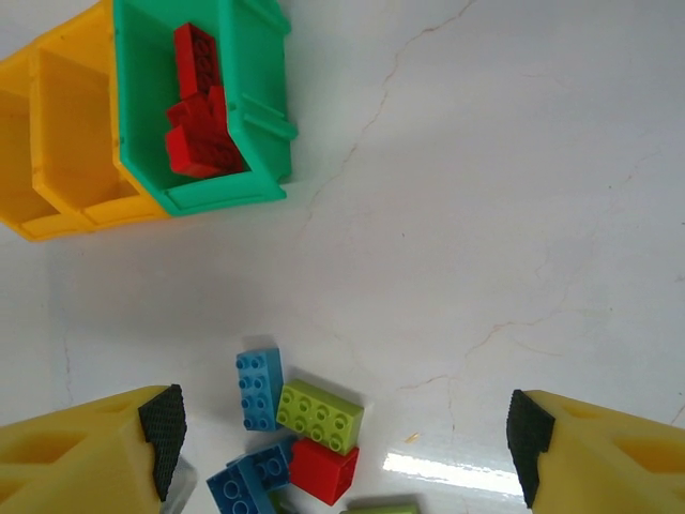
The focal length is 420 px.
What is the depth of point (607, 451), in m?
0.064
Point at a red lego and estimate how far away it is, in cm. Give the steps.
Location: (324, 473)
Edge pixels: (289, 466), (352, 477)
Size in the image = √((352 - 289)² + (477 - 466)²) = 64 px
Actual size ≈ 4.8 cm
Distance = focal length × actual size / size in the image = 420 × 4.8 / 64 = 31.5 cm
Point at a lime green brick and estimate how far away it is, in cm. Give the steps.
Location: (310, 411)
Edge pixels: (280, 398), (357, 433)
Size in the image = √((357 - 280)² + (433 - 398)²) = 85 px
Actual size ≈ 6.5 cm
Distance = focal length × actual size / size in the image = 420 × 6.5 / 85 = 32.1 cm
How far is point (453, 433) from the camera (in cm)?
28.7
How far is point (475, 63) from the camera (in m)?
0.280
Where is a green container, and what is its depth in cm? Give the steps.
Location: (248, 29)
Edge pixels: (119, 108), (285, 101)
Size in the image = √((285 - 119)² + (108 - 101)²) = 166 px
Actual size ≈ 13.0 cm
Distance = focal length × actual size / size in the image = 420 × 13.0 / 166 = 32.9 cm
